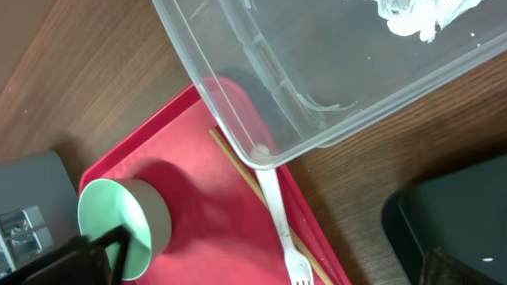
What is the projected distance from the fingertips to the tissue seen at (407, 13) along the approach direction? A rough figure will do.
17 cm
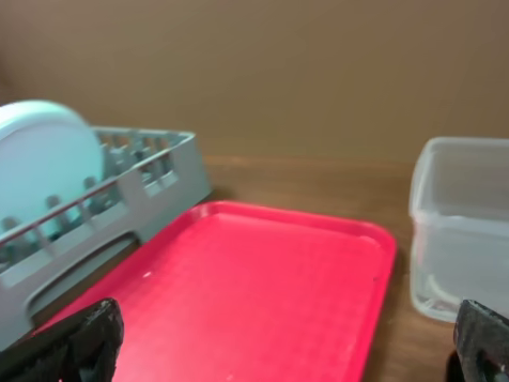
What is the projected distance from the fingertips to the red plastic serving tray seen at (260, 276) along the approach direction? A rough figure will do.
24 cm
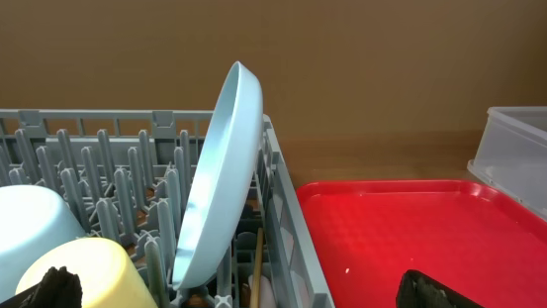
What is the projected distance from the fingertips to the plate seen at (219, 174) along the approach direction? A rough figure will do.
9 cm
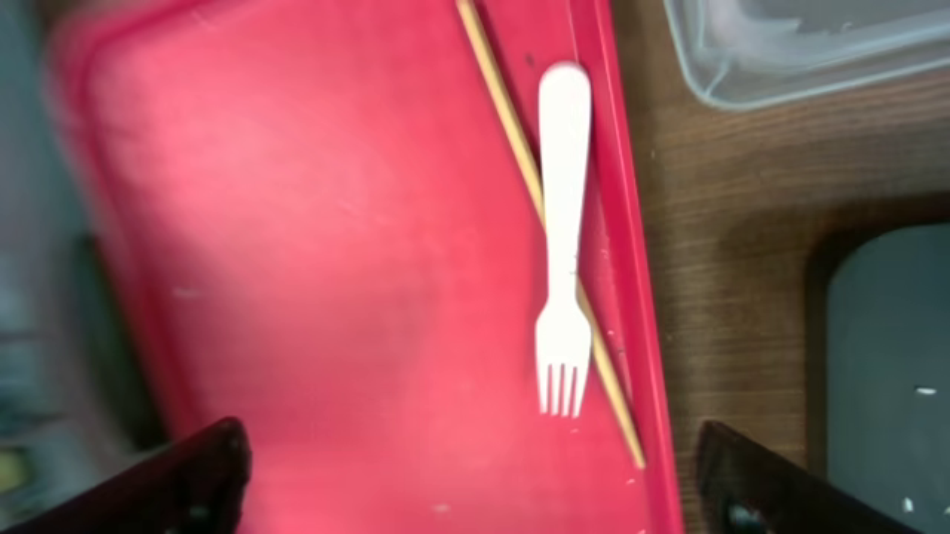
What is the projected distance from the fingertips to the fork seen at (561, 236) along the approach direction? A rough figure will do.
13 cm
